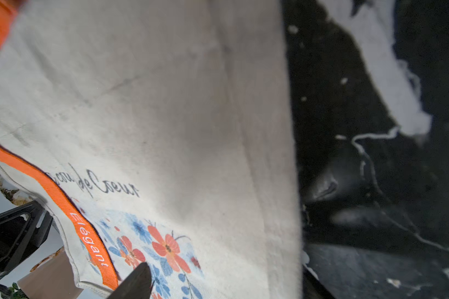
Is it a move to the right to line the TCP up with the orange strap at 33,173?
[A] Yes [B] No
B
What's the z-distance of the orange strap at 33,173 from the camera?
[A] 33 centimetres [B] 21 centimetres [C] 52 centimetres [D] 81 centimetres
B
